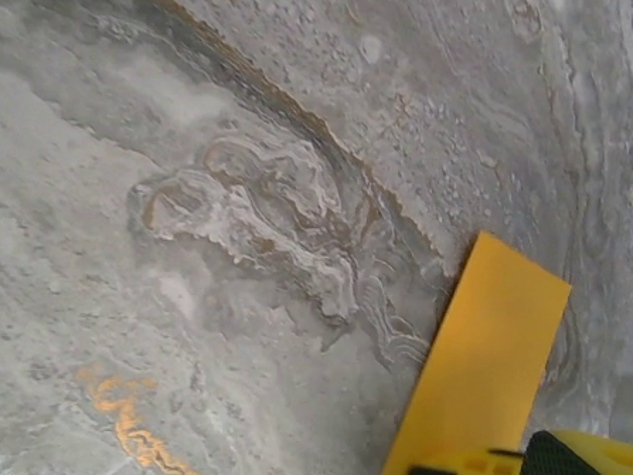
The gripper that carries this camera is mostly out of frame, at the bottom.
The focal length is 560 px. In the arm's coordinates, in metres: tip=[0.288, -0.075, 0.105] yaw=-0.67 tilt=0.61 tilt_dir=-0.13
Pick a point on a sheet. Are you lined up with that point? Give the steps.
Sheet: at (489, 379)
Spot straight below the gripper: (100, 326)
Error right in the image ≈ 0.192 m
Error up in the image ≈ -0.056 m
Image right, in the arm's axes = (cos(yaw), sin(yaw)) = (cos(-0.67), sin(-0.67)) = (0.784, -0.621)
Image up, in the arm's axes = (-sin(yaw), cos(yaw)) = (0.621, 0.784)
Move = error right × image right + error up × image up = 0.192 × (0.784, -0.621) + (-0.056) × (0.621, 0.784) = (0.116, -0.163) m
Target = tip + move = (0.288, -0.075) + (0.116, -0.163) = (0.404, -0.238) m
Distance to move = √(0.116² + (-0.163)²) = 0.200 m
Lined up (within 0.02 m)? 0.200 ≥ 0.02, so no
